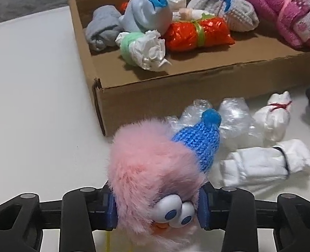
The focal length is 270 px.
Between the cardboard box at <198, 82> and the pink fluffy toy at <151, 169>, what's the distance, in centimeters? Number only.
9.5
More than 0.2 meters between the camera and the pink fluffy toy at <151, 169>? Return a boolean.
False
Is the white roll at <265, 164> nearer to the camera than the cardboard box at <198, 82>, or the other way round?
white roll
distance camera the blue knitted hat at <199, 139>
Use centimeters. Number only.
13.7
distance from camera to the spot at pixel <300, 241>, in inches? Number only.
2.5
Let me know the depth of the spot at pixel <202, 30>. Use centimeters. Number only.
27.7
